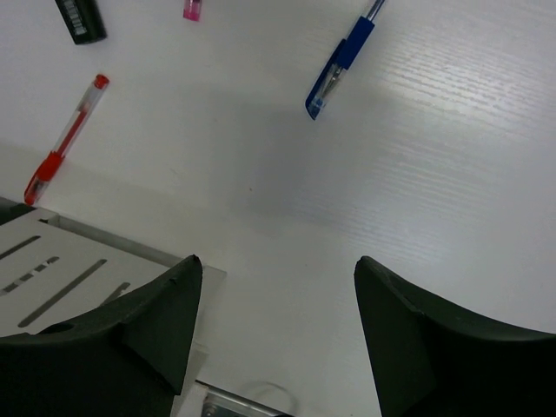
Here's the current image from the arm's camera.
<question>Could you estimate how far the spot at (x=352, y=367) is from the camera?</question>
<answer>~12.6 inches</answer>
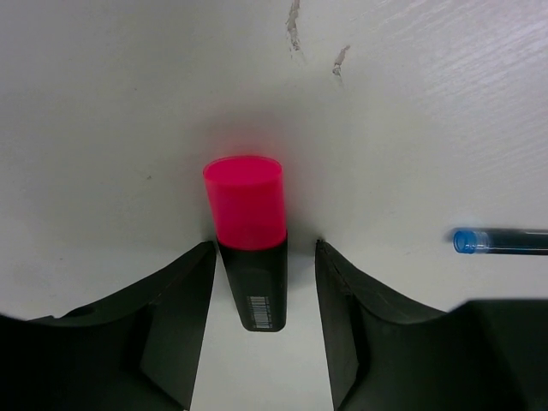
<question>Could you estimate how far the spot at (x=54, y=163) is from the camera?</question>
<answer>~4.6 inches</answer>
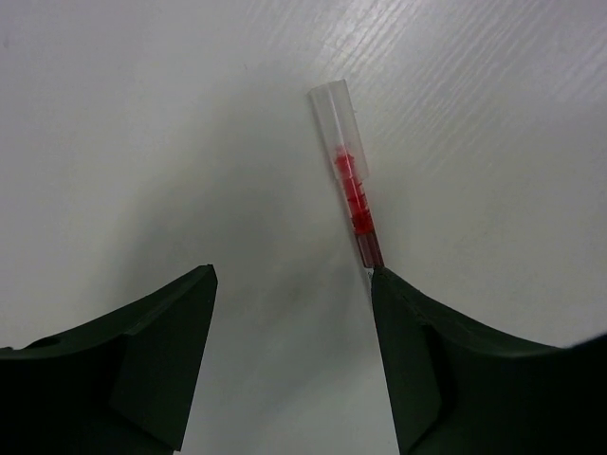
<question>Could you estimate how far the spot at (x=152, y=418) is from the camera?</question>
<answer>~3.6 inches</answer>
